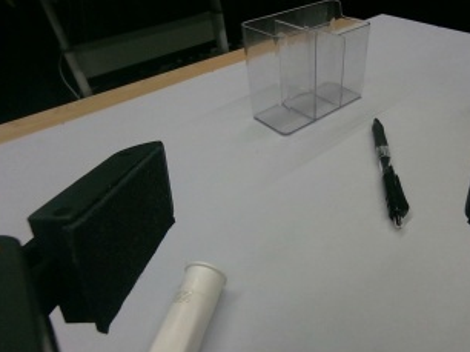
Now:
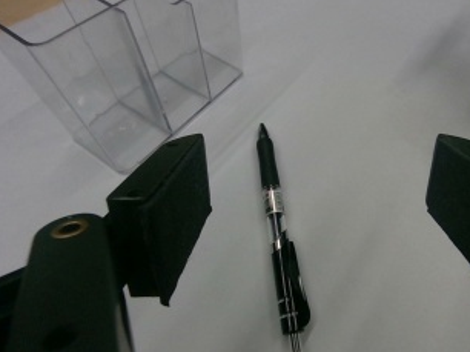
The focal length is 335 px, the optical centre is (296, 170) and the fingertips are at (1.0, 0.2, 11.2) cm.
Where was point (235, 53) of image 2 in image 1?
[359, 81]
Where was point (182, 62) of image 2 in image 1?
[325, 87]
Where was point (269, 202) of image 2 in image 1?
[381, 151]
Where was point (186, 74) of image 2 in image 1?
[326, 93]
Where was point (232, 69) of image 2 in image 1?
[354, 94]
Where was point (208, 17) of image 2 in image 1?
[351, 50]
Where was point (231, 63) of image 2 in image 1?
[353, 91]
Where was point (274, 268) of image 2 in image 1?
[384, 182]
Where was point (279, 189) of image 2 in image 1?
[387, 147]
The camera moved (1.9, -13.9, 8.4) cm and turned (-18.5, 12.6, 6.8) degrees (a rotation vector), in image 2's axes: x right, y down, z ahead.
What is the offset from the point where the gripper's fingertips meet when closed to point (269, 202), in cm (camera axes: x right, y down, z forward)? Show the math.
In image 1: (381, 151)
Lens distortion: small
Without the rotation = (381, 151) rotated by (18.5, -12.6, -6.8) degrees = (299, 32)
Disparity in y = 32 - 202 = -170 px
Pixels from centre = 32 - 170 = -138 px
Depth = (focal length × move down - pixels from centre × move ahead) / disparity = (335 × (-13.9) - (-138) × 8.4) / (-170) = (-4656.5 - (-1159.2)) / (-170) = -3497.3 / (-170) = 20.6 cm
Right of the camera = (x - centre x) × depth / focal length = (269 - 296) × 20.6 / 335 = -1.7 cm
Down from the camera = (y - centre y) × depth / focal length = (202 - 170) × 20.6 / 335 = 2.0 cm
From the fingertips = (right, down, depth) - fingertips = (-1.7, 2.0, 20.6) - (1.0, 0.2, 11.2) = (-2.7, 1.8, 9.4) cm
Between the fingers? no
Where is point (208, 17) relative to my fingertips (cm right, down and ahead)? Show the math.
In image 1: (351, 50)
Lens distortion: small
Without the rotation = (351, 50) rotated by (18.5, -12.6, -6.8) degrees = (255, -95)
Disparity in y = -95 - 17 = -112 px
Pixels from centre = -95 - 170 = -265 px
Depth = (focal length × move down - pixels from centre × move ahead) / disparity = (335 × (-13.9) - (-265) × 8.4) / (-112) = (-4656.5 - (-2226)) / (-112) = -2430.5 / (-112) = 21.7 cm
Right of the camera = (x - centre x) × depth / focal length = (208 - 296) × 21.7 / 335 = -5.7 cm
Down from the camera = (y - centre y) × depth / focal length = (17 - 170) × 21.7 / 335 = -9.9 cm
From the fingertips = (right, down, depth) - fingertips = (-5.7, -9.9, 21.7) - (1.0, 0.2, 11.2) = (-6.7, -10.1, 10.5) cm
Between the fingers? no
